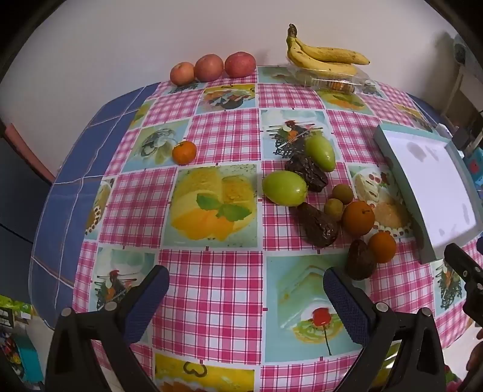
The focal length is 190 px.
The Euclidean distance from the small orange located at [185, 150] to the dark brown fruit located at [321, 229] measures 199 mm.
From the image, the width of the green fruit located at [286, 188] is estimated at 50 mm.
Measured from the camera, the farther of the small orange located at [185, 150] and the dark brown fruit located at [321, 229] is the small orange.
The true width of the dark brown fruit located at [321, 229] is 31 mm.
